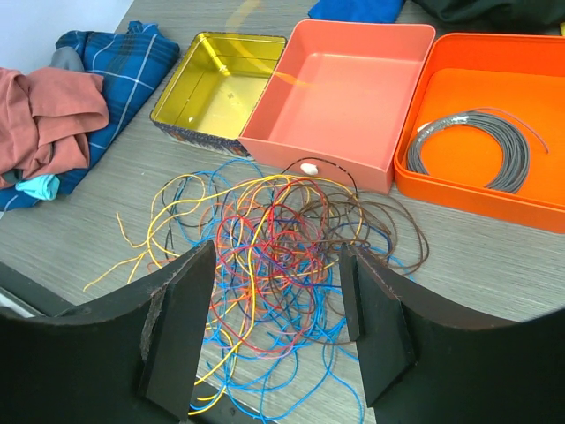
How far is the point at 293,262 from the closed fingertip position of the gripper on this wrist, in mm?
251

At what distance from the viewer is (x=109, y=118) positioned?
0.570 metres

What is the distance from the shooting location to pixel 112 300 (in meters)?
0.083

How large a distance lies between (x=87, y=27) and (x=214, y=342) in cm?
72.0

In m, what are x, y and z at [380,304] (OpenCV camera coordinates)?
(0.027, 0.026, 0.095)

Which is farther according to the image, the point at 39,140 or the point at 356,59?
the point at 39,140

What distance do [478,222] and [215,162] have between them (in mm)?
344

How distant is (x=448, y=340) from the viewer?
0.183 ft

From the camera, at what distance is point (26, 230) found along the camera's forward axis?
22.99 inches

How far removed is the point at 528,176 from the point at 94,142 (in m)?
0.611

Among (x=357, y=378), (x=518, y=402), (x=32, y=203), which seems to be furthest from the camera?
(x=32, y=203)

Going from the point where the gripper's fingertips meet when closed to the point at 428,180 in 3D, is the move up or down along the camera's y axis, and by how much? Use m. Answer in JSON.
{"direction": "up", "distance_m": 0.049}

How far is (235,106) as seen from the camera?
524 mm

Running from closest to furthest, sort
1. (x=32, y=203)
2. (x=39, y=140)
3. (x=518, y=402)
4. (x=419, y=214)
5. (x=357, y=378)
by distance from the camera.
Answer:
(x=518, y=402) < (x=357, y=378) < (x=419, y=214) < (x=39, y=140) < (x=32, y=203)

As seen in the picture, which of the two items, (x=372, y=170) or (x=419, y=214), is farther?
(x=419, y=214)

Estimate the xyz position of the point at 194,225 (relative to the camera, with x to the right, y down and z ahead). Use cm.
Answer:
(-12.3, 1.9, 47.5)

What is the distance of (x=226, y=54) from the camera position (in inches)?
21.93

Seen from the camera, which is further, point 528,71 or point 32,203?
point 32,203

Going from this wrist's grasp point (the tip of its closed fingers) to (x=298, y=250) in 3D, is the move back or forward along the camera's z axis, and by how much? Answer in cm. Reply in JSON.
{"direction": "forward", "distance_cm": 25.9}

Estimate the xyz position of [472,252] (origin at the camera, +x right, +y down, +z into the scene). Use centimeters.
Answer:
(19.4, 4.2, 35.2)

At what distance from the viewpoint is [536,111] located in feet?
1.244

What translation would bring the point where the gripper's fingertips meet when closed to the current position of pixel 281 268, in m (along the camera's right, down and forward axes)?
(0.000, 0.047, 0.250)

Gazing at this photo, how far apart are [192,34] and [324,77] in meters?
0.295

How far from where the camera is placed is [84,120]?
0.546 meters

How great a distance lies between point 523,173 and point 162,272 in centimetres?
38.0

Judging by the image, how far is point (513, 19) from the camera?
38.0 centimetres

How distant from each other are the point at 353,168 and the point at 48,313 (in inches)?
19.20
